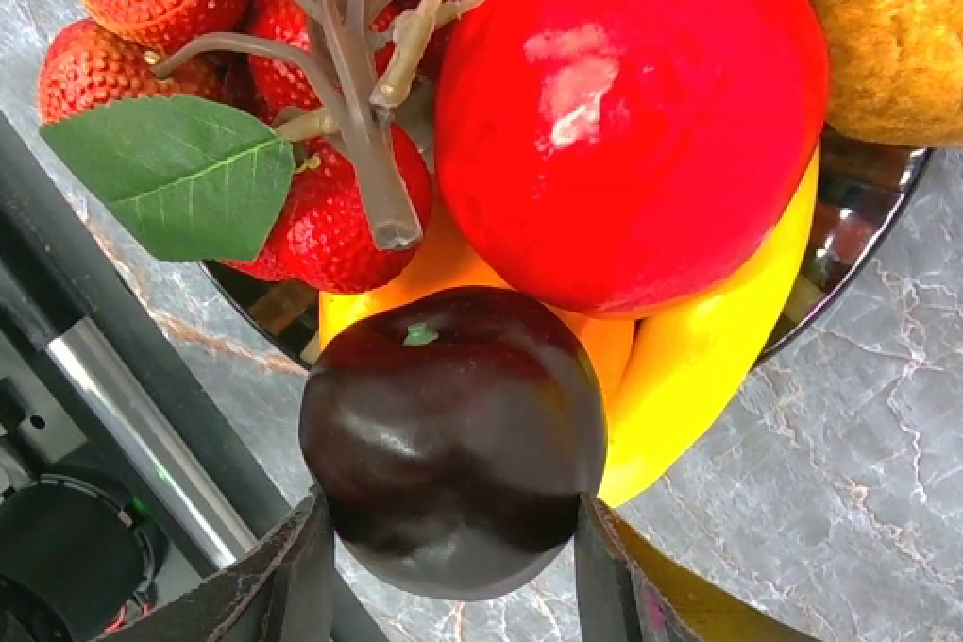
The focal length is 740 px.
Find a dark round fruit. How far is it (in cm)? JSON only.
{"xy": [452, 437], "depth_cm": 13.0}
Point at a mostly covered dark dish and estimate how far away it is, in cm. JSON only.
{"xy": [850, 212], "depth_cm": 20.2}
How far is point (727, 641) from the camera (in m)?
0.073
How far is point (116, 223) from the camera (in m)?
0.255
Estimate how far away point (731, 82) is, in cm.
12.5
